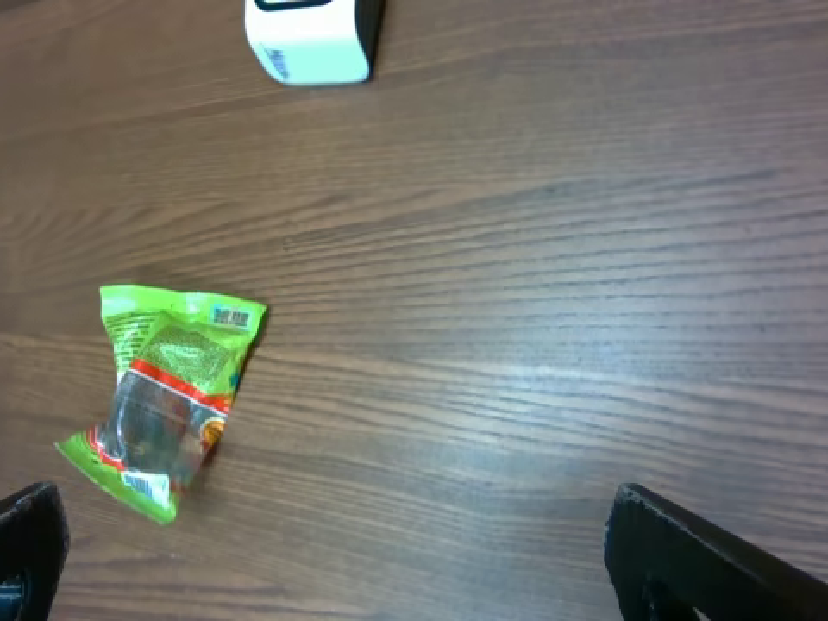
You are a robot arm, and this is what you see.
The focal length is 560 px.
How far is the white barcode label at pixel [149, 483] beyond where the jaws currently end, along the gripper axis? 218mm.
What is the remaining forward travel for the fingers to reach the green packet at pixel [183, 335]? 304mm.
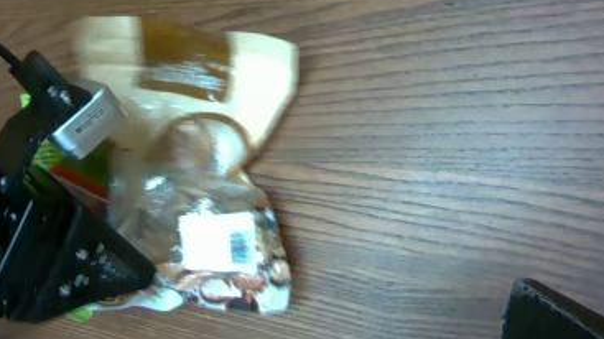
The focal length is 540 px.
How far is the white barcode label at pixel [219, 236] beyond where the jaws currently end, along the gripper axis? 218mm.
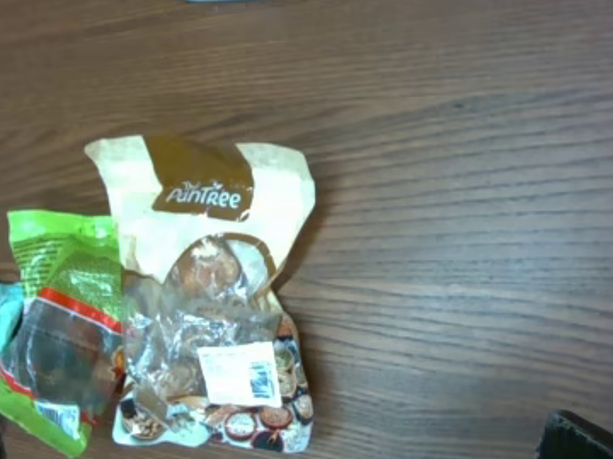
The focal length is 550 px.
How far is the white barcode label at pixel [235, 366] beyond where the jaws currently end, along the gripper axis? 205mm.
